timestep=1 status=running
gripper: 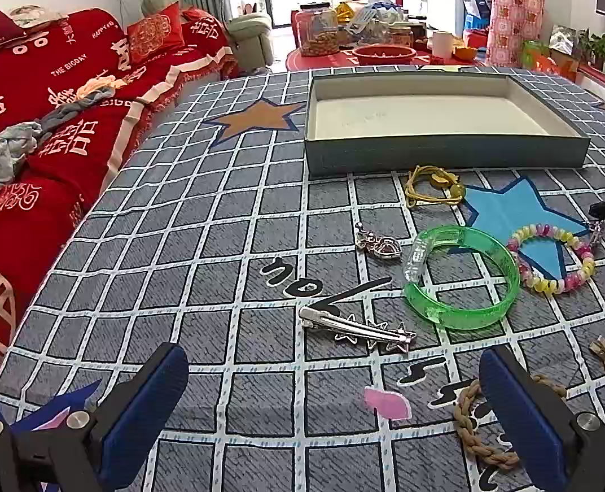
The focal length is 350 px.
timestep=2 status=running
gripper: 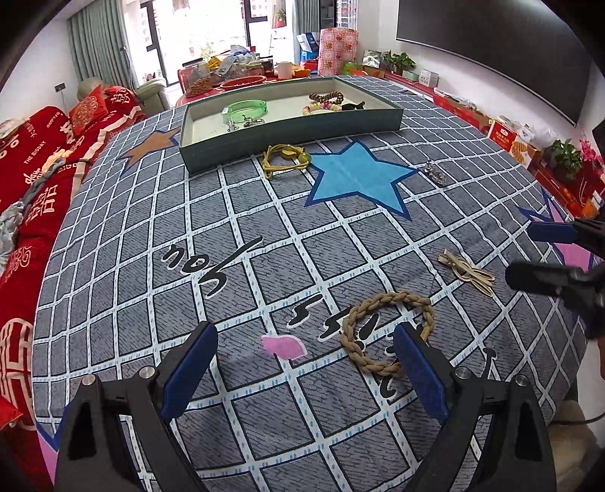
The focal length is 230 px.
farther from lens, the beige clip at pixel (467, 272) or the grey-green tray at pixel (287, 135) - The grey-green tray.
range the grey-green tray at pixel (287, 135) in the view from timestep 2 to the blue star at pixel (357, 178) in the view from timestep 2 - 3.8 inches.
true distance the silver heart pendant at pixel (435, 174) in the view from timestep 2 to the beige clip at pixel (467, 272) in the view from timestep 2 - 4.9 inches.
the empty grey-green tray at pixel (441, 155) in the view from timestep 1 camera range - 10.9 inches.
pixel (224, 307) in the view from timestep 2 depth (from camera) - 5.4 inches.
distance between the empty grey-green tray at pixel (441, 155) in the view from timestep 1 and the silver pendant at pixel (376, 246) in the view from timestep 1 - 4.7 inches.
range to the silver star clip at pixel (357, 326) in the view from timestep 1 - 7.1 inches.
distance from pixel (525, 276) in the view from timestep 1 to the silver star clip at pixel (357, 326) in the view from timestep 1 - 4.4 inches.
